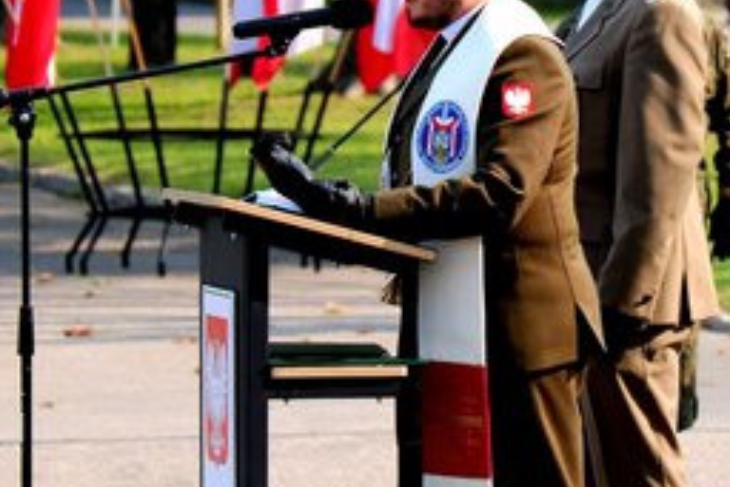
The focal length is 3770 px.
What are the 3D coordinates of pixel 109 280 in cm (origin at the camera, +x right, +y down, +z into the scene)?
(-130, 19, 1938)

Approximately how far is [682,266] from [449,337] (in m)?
1.26

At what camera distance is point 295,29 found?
7.20m

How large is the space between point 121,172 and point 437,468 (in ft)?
61.5

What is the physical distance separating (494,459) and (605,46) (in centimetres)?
125

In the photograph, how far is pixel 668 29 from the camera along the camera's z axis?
8.18m

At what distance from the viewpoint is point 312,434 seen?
1327 centimetres

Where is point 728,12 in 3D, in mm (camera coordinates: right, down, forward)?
(4753, -3019, 49121)

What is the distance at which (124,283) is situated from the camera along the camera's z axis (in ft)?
63.0

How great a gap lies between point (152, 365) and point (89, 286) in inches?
139

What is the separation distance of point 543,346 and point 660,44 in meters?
1.07

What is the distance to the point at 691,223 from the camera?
8.38 metres

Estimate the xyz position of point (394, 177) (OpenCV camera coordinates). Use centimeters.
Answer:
(6, -13, 744)

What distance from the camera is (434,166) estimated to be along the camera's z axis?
728 centimetres

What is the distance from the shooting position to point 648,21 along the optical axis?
8186 millimetres

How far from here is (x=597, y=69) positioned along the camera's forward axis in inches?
326

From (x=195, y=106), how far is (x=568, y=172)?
2463 centimetres

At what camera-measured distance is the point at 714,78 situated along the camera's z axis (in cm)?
1099
